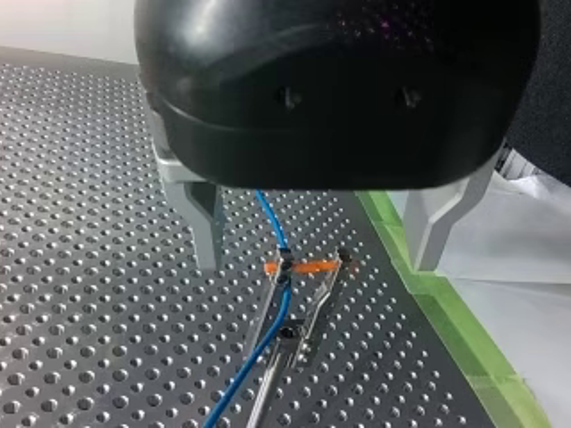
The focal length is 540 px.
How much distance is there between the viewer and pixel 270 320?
8.68 inches

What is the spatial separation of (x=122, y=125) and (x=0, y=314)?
1.037 ft

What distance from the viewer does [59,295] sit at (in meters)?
0.385

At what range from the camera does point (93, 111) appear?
639mm

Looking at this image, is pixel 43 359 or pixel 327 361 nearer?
pixel 43 359

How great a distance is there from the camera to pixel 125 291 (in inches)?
15.90

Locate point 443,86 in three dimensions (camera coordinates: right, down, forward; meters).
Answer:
(0.023, -0.018, 0.079)

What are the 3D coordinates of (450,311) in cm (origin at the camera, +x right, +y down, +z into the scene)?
(14.6, 8.6, 48.2)

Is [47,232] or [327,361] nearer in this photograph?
[327,361]

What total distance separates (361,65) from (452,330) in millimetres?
424

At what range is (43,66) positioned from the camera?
709mm

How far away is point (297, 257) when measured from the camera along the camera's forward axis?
1.617ft

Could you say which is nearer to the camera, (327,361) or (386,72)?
(386,72)

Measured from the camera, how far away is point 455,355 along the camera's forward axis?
1.425 ft

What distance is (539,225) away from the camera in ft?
2.304

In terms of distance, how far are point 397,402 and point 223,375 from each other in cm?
12.4

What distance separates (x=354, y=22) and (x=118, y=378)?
0.321m

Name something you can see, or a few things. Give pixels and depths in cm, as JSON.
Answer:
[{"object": "clip", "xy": [325, 295], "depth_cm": 22.3}]
